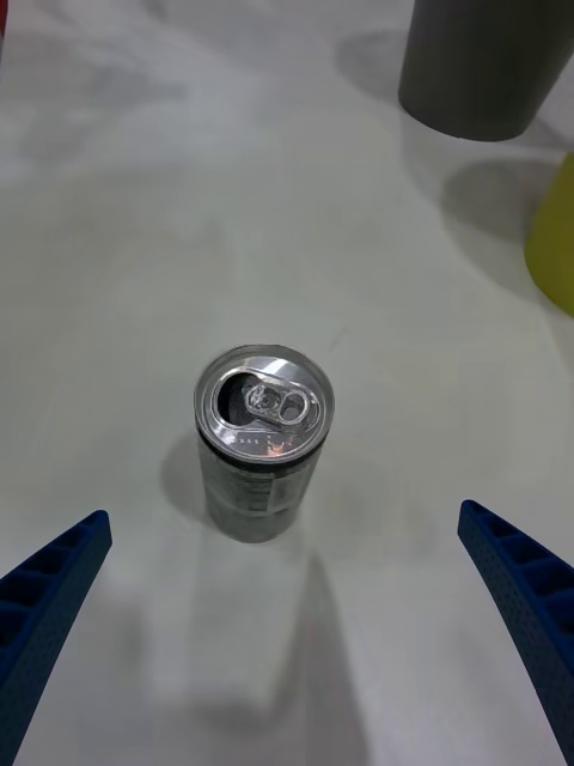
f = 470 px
> How wide is the can where the fingers would close on it?
a. 0.046 m
b. 0.022 m
c. 0.005 m
d. 0.010 m
a
> Along the viewing direction, how far away is the can?
a. 0.169 m
b. 0.270 m
a
